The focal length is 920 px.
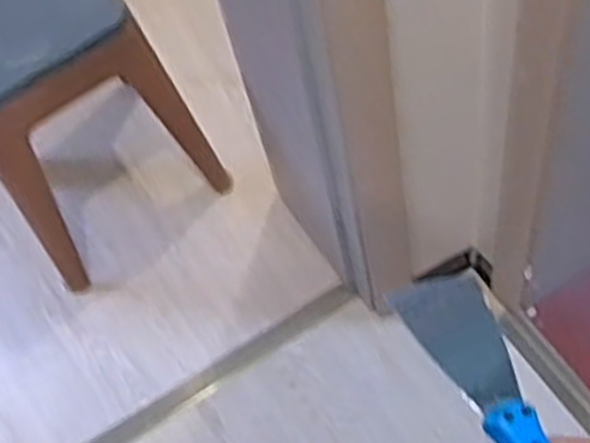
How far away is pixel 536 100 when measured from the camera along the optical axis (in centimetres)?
108.2

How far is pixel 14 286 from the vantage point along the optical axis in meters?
1.74

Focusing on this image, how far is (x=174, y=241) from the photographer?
1.73m

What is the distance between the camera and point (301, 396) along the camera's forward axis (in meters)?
1.52

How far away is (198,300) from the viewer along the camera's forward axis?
167.4 cm

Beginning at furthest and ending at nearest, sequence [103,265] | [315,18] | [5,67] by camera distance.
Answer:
[103,265] → [5,67] → [315,18]

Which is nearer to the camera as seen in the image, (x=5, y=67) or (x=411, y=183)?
(x=5, y=67)

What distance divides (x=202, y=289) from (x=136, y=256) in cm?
15.8

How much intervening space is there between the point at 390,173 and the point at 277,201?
0.54 m

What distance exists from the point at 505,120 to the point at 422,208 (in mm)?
404

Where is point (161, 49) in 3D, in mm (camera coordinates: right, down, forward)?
(-282, -367, 2062)

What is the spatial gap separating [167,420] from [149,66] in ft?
1.90

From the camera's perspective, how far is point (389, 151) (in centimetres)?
120.2

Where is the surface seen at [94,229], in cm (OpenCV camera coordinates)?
(-37.0, 1.8, 177.6)

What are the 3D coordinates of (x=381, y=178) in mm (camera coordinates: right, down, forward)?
(117, -57, 1228)

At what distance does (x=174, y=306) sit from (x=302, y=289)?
0.758 feet

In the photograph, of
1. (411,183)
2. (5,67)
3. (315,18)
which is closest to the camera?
(315,18)

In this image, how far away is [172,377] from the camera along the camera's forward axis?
159.1 centimetres

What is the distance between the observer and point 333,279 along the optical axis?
1630 mm

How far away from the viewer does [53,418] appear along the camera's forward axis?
1581 millimetres

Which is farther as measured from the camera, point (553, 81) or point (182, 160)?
point (182, 160)

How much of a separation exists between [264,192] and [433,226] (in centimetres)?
35.0

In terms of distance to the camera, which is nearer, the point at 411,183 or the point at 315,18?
the point at 315,18
